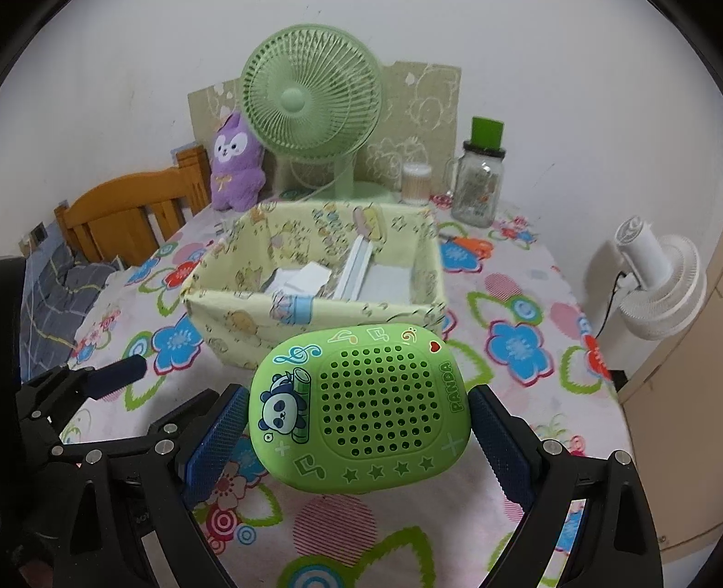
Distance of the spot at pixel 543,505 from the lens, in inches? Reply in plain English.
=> The spot at pixel 543,505 appears at a camera distance of 1.6 inches.
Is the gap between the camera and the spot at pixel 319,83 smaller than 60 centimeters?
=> Yes
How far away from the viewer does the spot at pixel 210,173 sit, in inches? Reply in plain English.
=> The spot at pixel 210,173 is at a depth of 22.8 inches.
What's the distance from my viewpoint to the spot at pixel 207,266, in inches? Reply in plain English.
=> From the lens, the spot at pixel 207,266 is about 8.5 inches away.
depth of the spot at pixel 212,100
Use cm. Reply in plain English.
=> The spot at pixel 212,100 has a depth from the camera of 46.3 centimeters.
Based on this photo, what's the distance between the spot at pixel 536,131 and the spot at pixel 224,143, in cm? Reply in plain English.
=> The distance from the spot at pixel 536,131 to the spot at pixel 224,143 is 63.4 centimeters.
